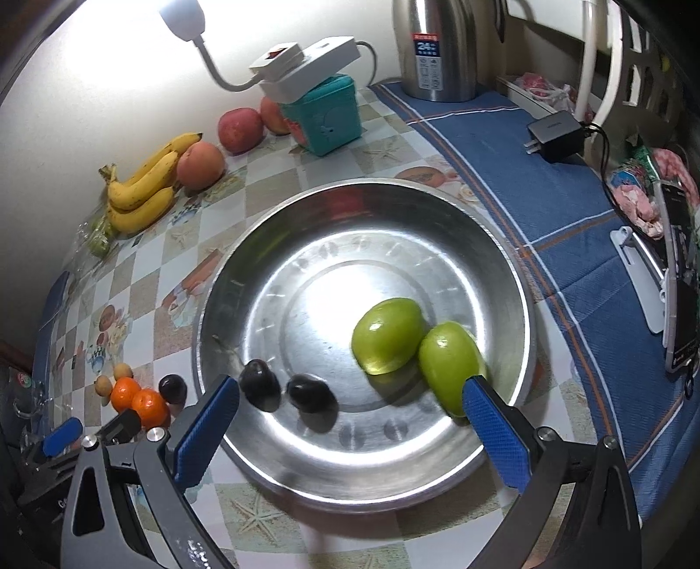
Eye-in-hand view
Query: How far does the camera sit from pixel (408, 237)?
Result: 8.2 inches
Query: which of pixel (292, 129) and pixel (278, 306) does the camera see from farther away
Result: pixel (292, 129)
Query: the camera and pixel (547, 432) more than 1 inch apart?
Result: yes
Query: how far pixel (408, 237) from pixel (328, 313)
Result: 3.5 inches
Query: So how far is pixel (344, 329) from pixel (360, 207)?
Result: 4.0 inches
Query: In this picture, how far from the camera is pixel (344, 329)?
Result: 7.5 inches
